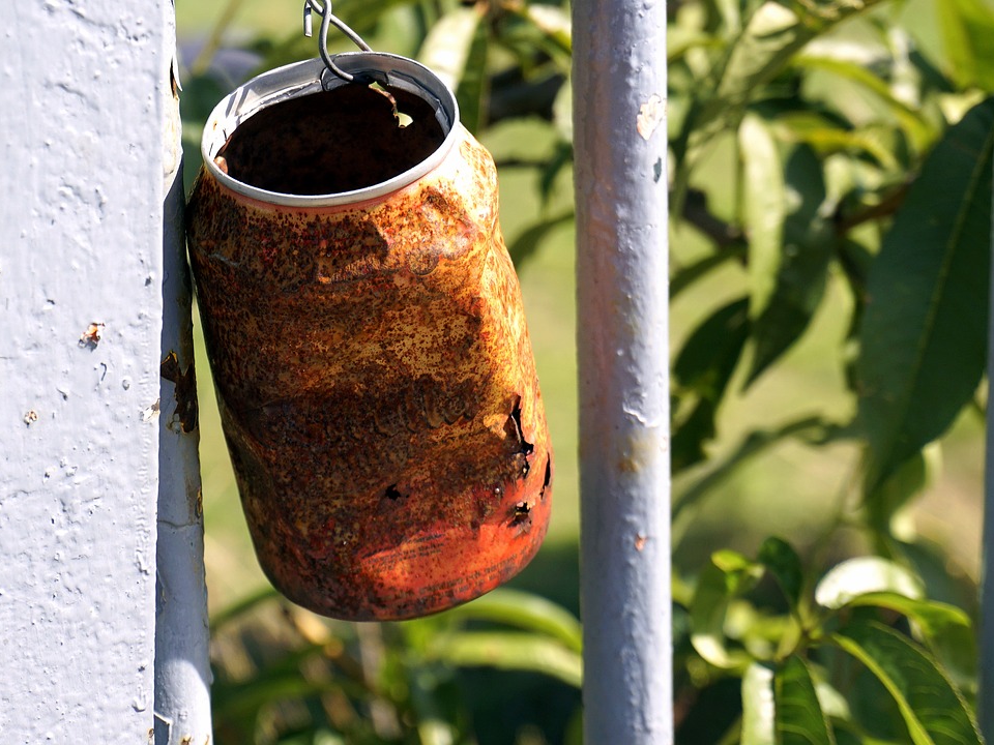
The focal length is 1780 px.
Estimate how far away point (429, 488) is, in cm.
37.9
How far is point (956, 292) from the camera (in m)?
0.48
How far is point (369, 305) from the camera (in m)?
0.35
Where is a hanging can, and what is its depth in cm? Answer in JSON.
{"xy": [367, 338], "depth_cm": 35.9}
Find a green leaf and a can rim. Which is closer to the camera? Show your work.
Green leaf: at (930, 301), depth ~ 48.2 cm
Can rim: at (326, 81), depth ~ 38.9 cm
Comparison: 38.9 < 48.2
Answer: can rim
